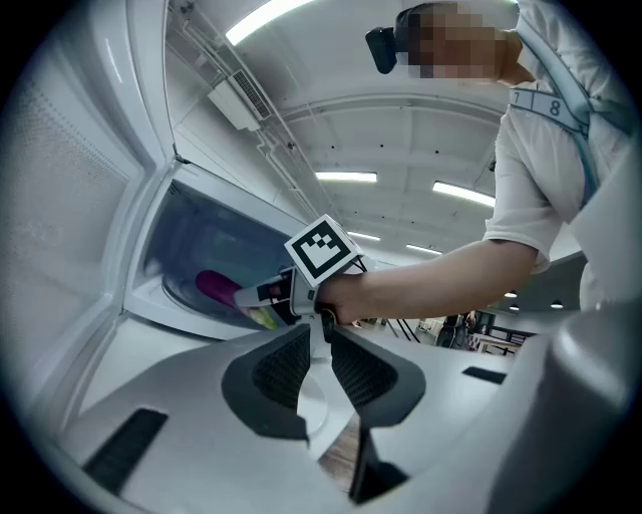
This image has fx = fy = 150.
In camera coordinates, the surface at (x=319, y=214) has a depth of 4.89 m.
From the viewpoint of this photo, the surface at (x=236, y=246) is 0.45 m away.
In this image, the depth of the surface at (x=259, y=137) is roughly 2.26 m.
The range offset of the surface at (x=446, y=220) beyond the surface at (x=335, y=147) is 0.70 m.
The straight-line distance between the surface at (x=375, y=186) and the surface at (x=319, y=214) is 1.99 m.
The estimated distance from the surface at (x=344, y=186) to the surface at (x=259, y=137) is 2.58 m.
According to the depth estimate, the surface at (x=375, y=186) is 3.62 m from the camera.
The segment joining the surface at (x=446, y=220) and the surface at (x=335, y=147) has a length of 3.66 m.
